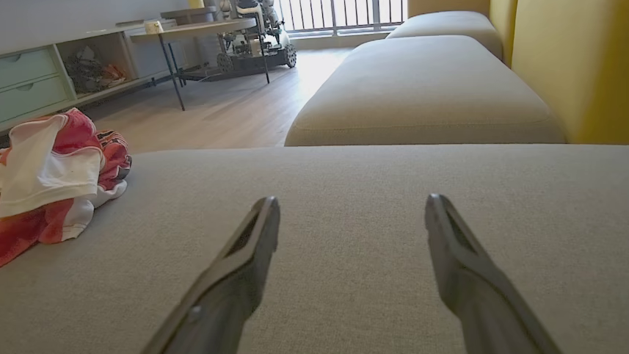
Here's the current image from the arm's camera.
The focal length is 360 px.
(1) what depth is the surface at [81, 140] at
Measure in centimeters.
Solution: I'd say 47.8 cm.
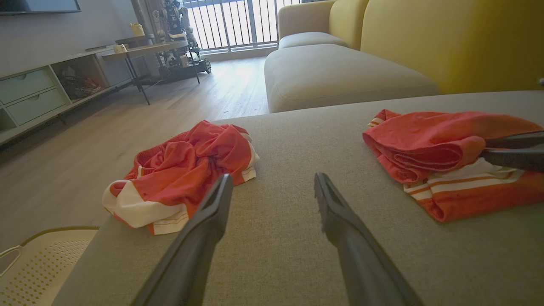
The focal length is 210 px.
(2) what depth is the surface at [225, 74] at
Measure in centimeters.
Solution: I'd say 274.3 cm.
